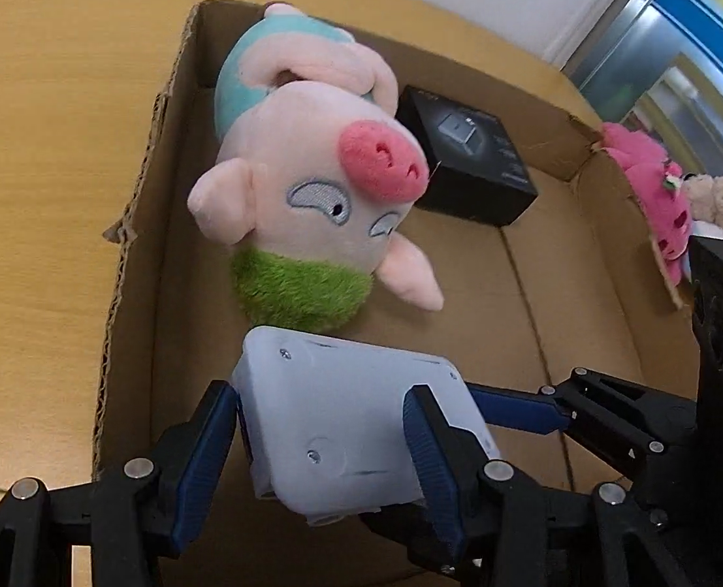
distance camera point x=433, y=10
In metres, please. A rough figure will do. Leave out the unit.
0.64
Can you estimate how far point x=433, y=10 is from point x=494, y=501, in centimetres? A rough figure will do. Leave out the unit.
83
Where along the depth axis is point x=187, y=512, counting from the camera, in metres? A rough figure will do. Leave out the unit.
0.07
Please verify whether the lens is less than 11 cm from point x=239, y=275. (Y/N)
N.
